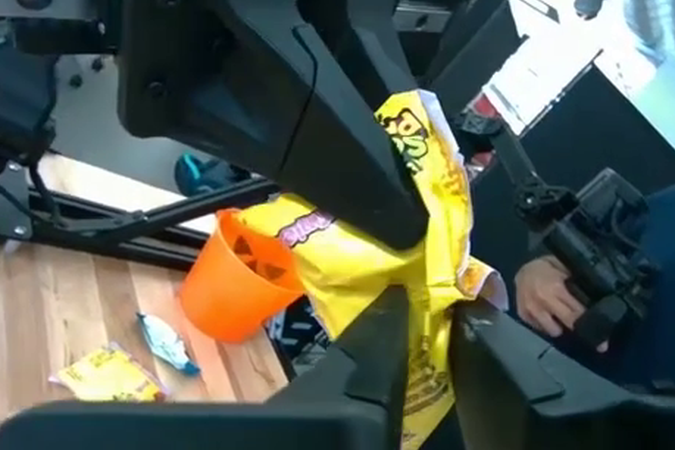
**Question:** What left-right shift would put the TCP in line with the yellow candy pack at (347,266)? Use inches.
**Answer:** left by 0.8 inches

